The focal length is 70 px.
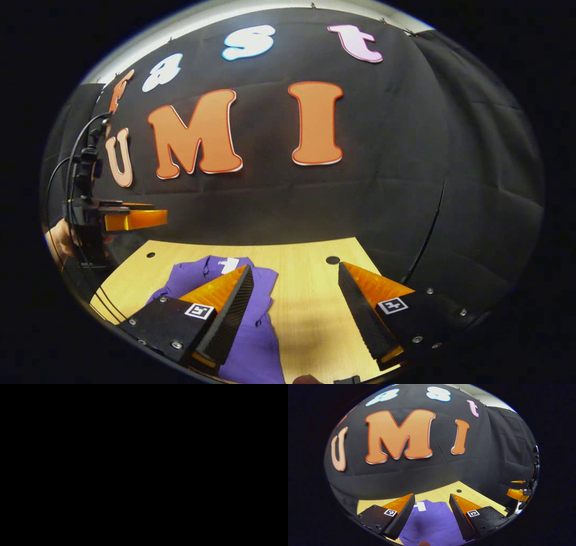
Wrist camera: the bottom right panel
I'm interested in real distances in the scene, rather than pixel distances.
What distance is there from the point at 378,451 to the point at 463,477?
840 millimetres

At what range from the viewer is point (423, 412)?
0.310 meters

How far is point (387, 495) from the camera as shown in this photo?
487 millimetres

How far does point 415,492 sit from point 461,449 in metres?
0.574

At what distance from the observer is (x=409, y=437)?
0.359m

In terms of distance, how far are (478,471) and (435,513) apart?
2.106ft

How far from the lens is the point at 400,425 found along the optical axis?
1.002 ft

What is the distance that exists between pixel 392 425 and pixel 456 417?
41.1 cm

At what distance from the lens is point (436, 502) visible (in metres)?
0.510

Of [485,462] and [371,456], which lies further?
[485,462]

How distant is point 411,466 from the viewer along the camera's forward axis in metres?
0.455

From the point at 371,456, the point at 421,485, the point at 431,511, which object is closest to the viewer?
the point at 371,456

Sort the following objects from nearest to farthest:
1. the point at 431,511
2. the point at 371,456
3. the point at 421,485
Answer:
1. the point at 371,456
2. the point at 431,511
3. the point at 421,485

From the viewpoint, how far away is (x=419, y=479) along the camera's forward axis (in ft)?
1.764

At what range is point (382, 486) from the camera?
1.420 feet

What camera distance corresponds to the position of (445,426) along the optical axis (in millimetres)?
403

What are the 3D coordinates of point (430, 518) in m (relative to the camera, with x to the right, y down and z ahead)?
(-0.011, 0.396, 0.356)

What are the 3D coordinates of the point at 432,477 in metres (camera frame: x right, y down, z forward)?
(0.002, 0.103, 0.578)

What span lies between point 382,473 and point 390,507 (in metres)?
0.413

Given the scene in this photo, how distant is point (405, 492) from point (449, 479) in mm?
447

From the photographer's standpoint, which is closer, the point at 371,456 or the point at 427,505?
the point at 371,456

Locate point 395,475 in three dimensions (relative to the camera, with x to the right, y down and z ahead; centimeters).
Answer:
(-24.3, 7.6, 44.3)
